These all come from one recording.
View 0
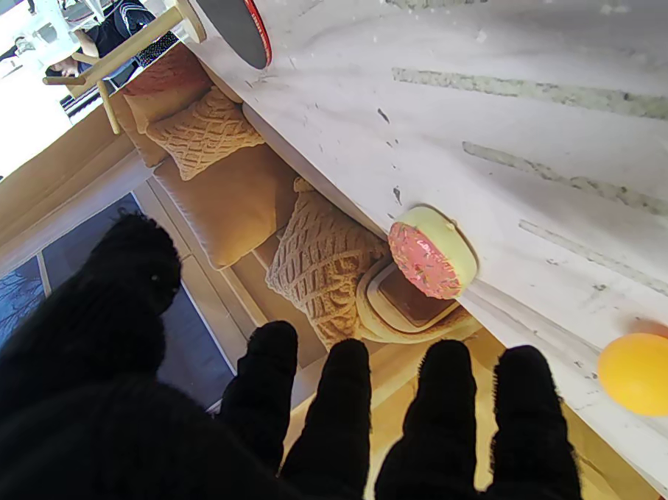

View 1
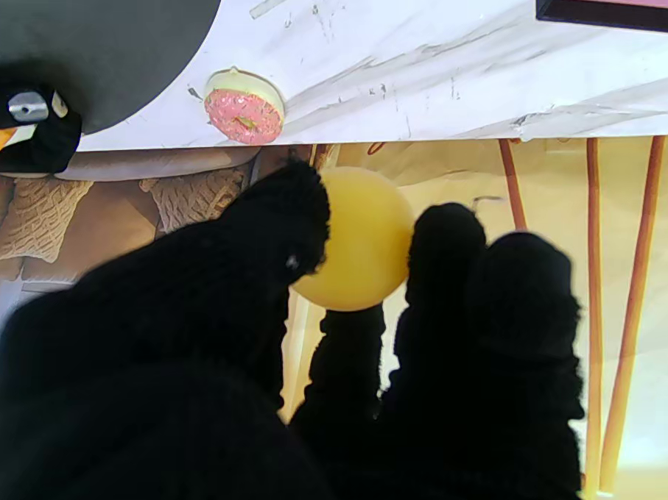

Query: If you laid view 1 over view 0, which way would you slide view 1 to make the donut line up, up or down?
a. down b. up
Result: a
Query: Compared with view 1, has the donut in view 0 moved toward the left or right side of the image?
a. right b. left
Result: a
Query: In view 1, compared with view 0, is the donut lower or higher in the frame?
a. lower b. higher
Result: b
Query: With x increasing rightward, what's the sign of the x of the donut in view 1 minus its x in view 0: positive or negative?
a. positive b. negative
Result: b
